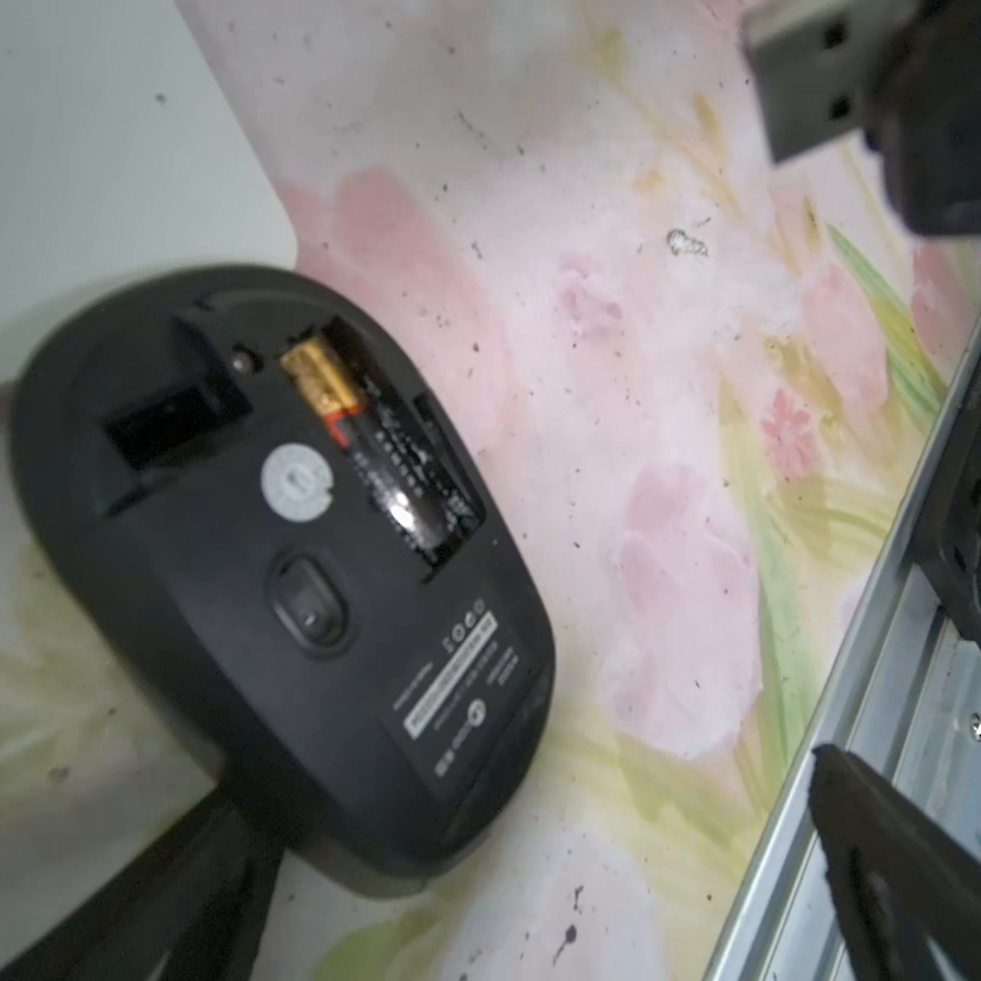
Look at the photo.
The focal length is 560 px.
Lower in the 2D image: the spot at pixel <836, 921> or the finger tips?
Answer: the spot at pixel <836, 921>
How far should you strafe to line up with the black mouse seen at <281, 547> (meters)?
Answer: left 0.04
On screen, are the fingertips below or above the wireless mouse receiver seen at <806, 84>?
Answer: below
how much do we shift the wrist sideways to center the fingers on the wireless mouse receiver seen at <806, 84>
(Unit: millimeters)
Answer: right 21
